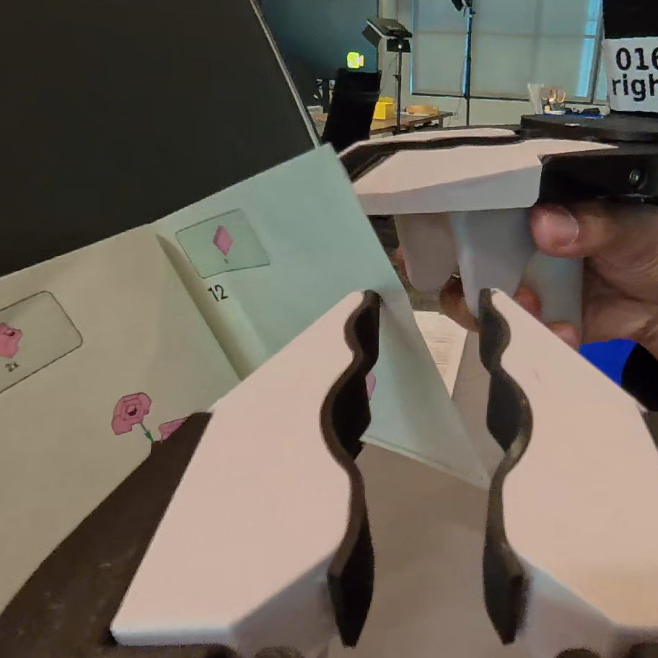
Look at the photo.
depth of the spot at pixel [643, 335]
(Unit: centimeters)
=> 25.4 cm
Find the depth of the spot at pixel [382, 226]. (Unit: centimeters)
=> 387.5 cm
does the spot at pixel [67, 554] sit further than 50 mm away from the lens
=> Yes
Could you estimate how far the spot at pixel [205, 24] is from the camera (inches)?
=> 13.1 in
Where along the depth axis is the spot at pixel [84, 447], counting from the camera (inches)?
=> 7.0 in
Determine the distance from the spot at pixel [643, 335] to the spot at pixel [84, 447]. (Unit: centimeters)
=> 23.2 cm
